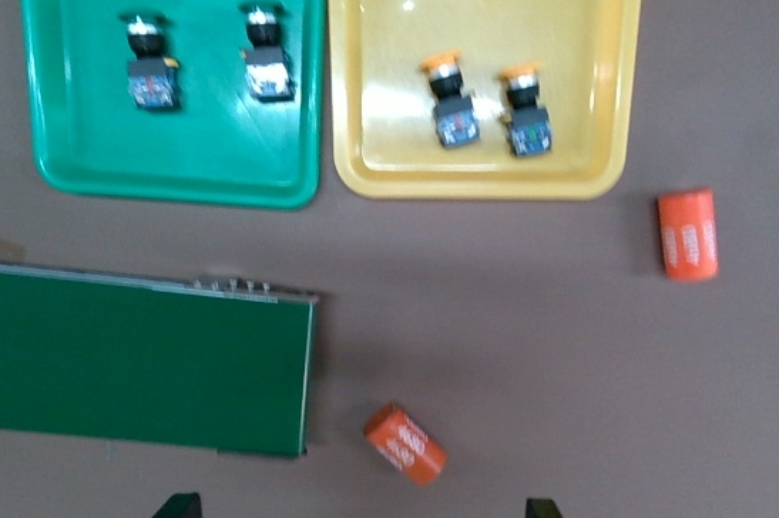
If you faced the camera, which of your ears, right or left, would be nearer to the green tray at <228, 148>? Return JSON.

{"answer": "right"}

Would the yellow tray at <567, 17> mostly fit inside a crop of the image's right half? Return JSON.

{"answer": "yes"}

